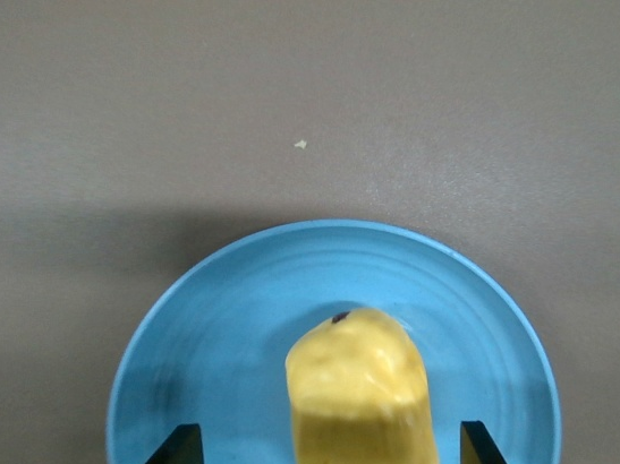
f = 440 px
the light-blue plate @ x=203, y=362 from gripper fingertips	7.1 cm
